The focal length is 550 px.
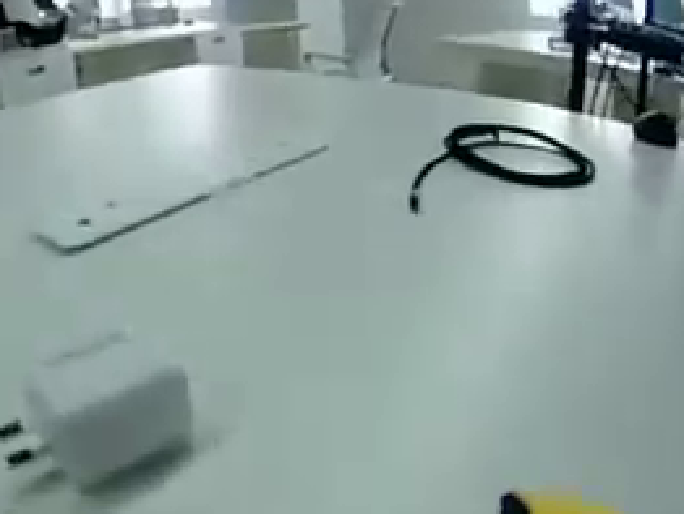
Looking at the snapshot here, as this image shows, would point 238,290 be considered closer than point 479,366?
No

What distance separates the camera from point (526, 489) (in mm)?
172

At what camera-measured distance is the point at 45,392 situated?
146 millimetres

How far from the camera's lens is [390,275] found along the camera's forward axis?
30.4cm

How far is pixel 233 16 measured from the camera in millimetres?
4359

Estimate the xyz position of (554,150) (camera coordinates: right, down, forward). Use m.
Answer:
(0.243, -0.114, 0.576)

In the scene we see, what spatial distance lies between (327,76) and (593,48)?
20.48 inches

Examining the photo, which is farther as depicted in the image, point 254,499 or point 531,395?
point 531,395

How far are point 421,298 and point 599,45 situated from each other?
2.795 ft

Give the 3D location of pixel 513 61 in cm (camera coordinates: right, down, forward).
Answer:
(78.0, -81.2, 220.6)

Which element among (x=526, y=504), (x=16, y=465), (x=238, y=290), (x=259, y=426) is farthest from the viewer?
(x=238, y=290)

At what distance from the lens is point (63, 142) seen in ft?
1.841

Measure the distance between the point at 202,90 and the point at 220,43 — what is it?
2357 millimetres

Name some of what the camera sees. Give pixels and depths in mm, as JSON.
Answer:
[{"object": "charger adapter", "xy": [103, 408], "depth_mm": 148}, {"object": "white table", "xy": [426, 491], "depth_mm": 171}]

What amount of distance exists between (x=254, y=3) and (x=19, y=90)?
2.721 m

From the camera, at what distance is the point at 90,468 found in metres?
0.150

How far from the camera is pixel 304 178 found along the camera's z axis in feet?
1.478

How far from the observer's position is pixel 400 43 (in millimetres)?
5107
